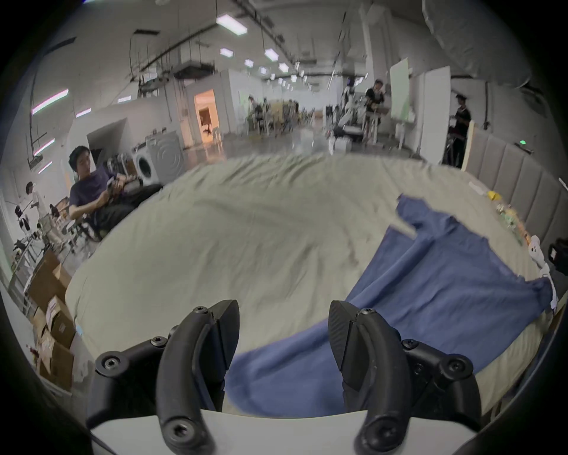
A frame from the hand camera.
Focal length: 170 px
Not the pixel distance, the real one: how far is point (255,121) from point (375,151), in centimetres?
456.6 centimetres
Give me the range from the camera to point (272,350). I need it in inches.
7.3 inches
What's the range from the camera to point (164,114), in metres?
4.691 metres
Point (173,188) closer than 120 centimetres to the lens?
yes
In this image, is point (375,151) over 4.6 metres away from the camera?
no
